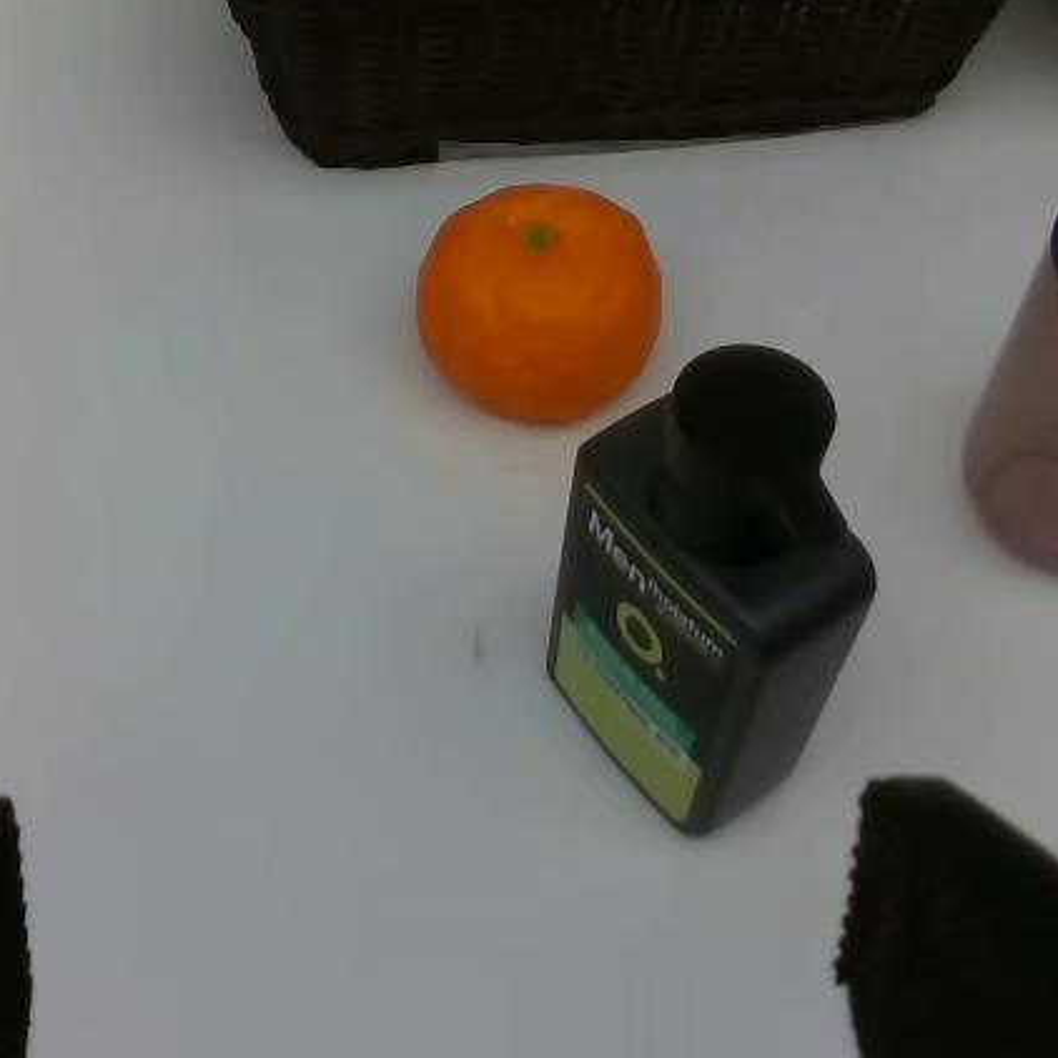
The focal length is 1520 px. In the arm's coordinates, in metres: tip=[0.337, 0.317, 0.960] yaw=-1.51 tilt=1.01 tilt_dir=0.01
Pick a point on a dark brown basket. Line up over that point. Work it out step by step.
Dark brown basket: pixel (424, 3)
Going straight down, the gripper lands: below the image
Gap right in the image: about 0.023 m
Gap up in the image: about 0.340 m
Image right, in the arm's axes = (cos(yaw), sin(yaw)) = (cos(-1.51), sin(-1.51)) = (0.061, -0.998)
Image up, in the arm's axes = (-sin(yaw), cos(yaw)) = (0.998, 0.061)
Move = gap right * image right + gap up * image up = 0.023 * (0.061, -0.998) + 0.340 * (0.998, 0.061) = (0.341, -0.002) m
Target = tip + move = (0.337, 0.317) + (0.341, -0.002) = (0.678, 0.315) m
Distance to move = sqrt(0.341^2 + (-0.002)^2) = 0.341 m
Lined up before moving (within 0.02 m)? 0.341 >= 0.02, so no
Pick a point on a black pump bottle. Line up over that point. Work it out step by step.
Black pump bottle: pixel (715, 582)
Going straight down, the gripper lands: below the image
Gap right in the image: about 0.076 m
Gap up in the image: about 0.114 m
Image right, in the arm's axes = (cos(yaw), sin(yaw)) = (cos(-1.51), sin(-1.51)) = (0.061, -0.998)
Image up, in the arm's axes = (-sin(yaw), cos(yaw)) = (0.998, 0.061)
Move = gap right * image right + gap up * image up = 0.076 * (0.061, -0.998) + 0.114 * (0.998, 0.061) = (0.118, -0.069) m
Target = tip + move = (0.337, 0.317) + (0.118, -0.069) = (0.455, 0.248) m
Distance to move = sqrt(0.118^2 + (-0.069)^2) = 0.137 m
Lined up before moving (within 0.02 m)? 0.137 >= 0.02, so no
